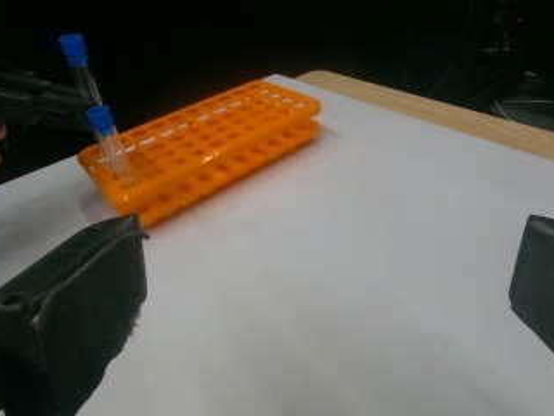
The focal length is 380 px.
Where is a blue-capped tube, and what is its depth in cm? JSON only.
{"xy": [116, 163], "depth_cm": 31.6}
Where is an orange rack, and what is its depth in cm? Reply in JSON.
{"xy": [206, 143], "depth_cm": 37.6}
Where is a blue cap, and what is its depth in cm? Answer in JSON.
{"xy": [71, 40], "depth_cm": 26.0}
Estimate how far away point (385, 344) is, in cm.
23.8
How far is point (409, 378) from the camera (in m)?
0.22
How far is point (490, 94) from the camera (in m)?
1.70
